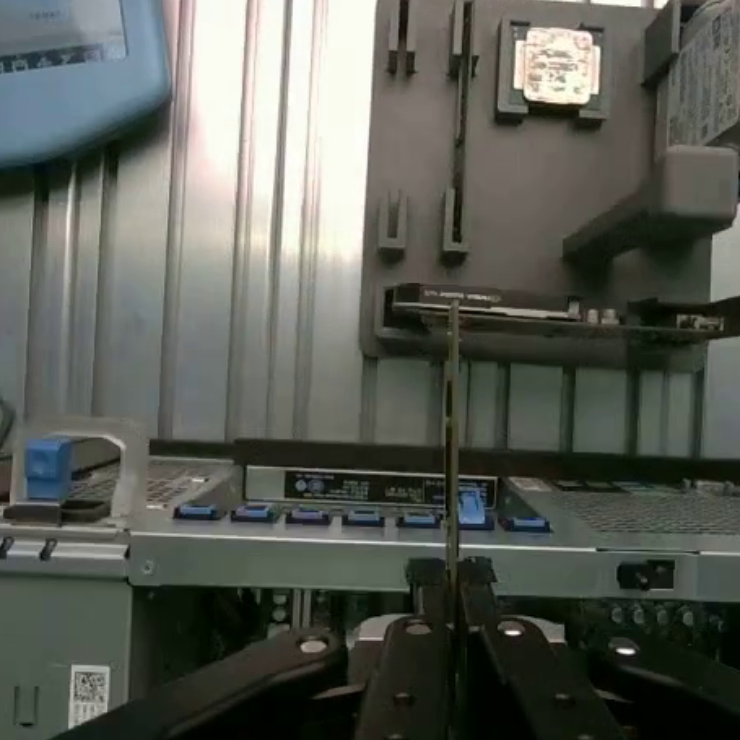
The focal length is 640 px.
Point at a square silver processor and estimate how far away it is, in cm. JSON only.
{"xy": [560, 56], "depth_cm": 36.5}
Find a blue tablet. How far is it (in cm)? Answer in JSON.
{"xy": [18, 67], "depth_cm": 34.0}
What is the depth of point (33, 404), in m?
0.370
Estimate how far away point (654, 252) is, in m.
0.380
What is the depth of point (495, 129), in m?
0.376
